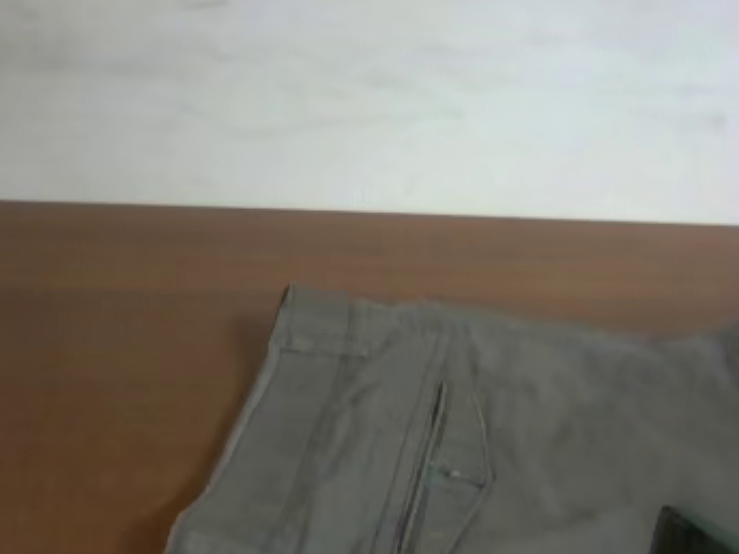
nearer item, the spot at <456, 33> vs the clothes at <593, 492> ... the clothes at <593, 492>
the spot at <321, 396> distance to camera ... 39.7 cm
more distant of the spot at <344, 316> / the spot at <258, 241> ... the spot at <258, 241>
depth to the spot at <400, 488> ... 34.0 cm
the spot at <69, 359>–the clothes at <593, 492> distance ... 29.9 cm
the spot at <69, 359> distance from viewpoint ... 40.0 cm
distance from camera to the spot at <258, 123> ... 58.6 cm
